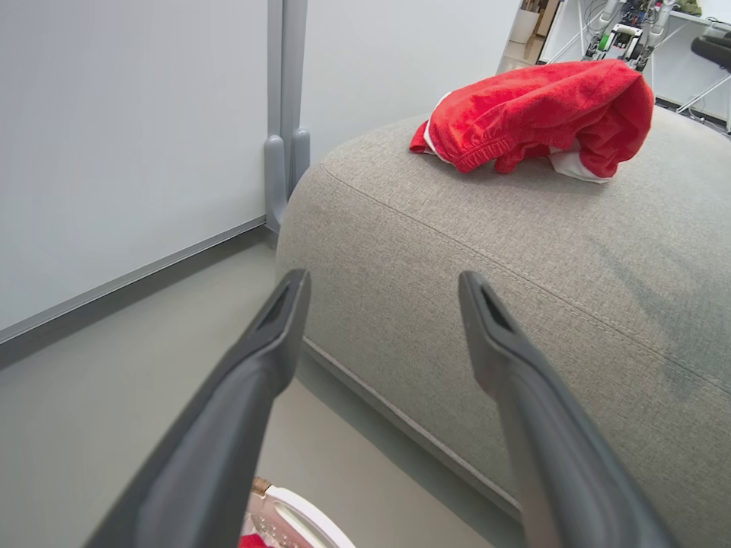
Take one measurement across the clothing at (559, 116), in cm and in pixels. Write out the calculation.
True size ≈ 19.4 cm
Endpoints: (434, 110), (650, 122)
Apparent size = √((650 − 434)² + (122 − 110)²) = 216 px
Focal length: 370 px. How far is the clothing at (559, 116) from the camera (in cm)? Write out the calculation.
Distance = focal length × true size / apparent size = 370 × 19.4 / 216 = 33.2 cm
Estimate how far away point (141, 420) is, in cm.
46.6
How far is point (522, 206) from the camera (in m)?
0.349
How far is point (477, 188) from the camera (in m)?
0.364
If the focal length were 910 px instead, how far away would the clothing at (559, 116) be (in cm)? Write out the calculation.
Distance = focal length × true size / apparent size = 910 × 19.4 / 216 = 81.7 cm
